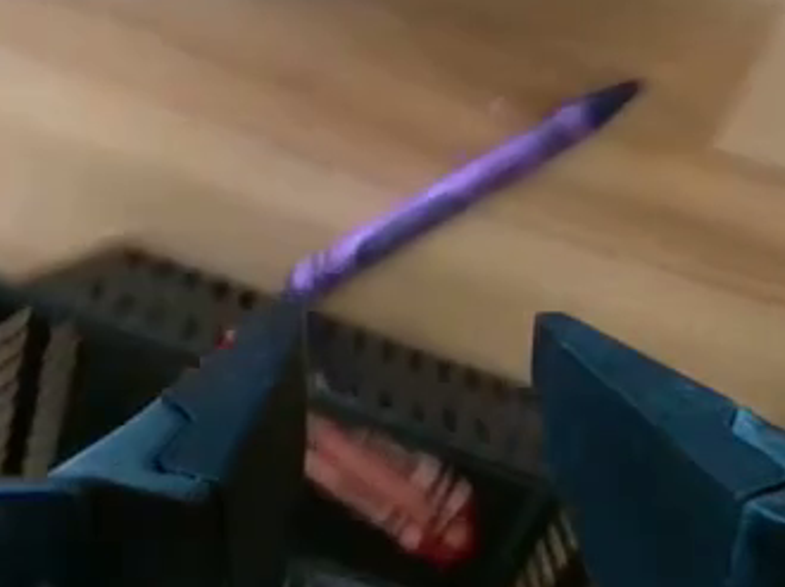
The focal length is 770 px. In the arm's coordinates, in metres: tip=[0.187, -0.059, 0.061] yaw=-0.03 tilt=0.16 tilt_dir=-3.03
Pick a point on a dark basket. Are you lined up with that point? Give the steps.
Dark basket: at (143, 305)
Where the gripper would land: (463, 169)
Error right in the image ≈ -0.061 m
Error up in the image ≈ -0.018 m
Image right, in the arm's axes = (cos(yaw), sin(yaw)) = (cos(-0.03), sin(-0.03)) = (1.000, -0.030)
Image up, in the arm's axes = (-sin(yaw), cos(yaw)) = (0.030, 1.000)
Move = error right · image right + error up · image up = -0.061 · (1.000, -0.030) + (-0.018) · (0.030, 1.000) = (-0.062, -0.016) m
Target = tip + move = (0.187, -0.059) + (-0.062, -0.016) = (0.125, -0.075) m
Length of the move = √((-0.062)² + (-0.016)²) = 0.064 m
Lined up (within 0.02 m)? 0.064 ≥ 0.02, so no
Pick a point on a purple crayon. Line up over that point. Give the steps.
Purple crayon: at (581, 115)
Where the gripper would land: (463, 169)
Error right in the image ≈ 0.025 m
Error up in the image ≈ 0.013 m
Image right, in the arm's axes = (cos(yaw), sin(yaw)) = (cos(-0.03), sin(-0.03)) = (1.000, -0.030)
Image up, in the arm's axes = (-sin(yaw), cos(yaw)) = (0.030, 1.000)
Move = error right · image right + error up · image up = 0.025 · (1.000, -0.030) + 0.013 · (0.030, 1.000) = (0.025, 0.012) m
Target = tip + move = (0.187, -0.059) + (0.025, 0.012) = (0.212, -0.047) m
Length of the move = √(0.025² + 0.012²) = 0.028 m
Lined up before the move (within 0.02 m)? 0.028 ≥ 0.02, so no
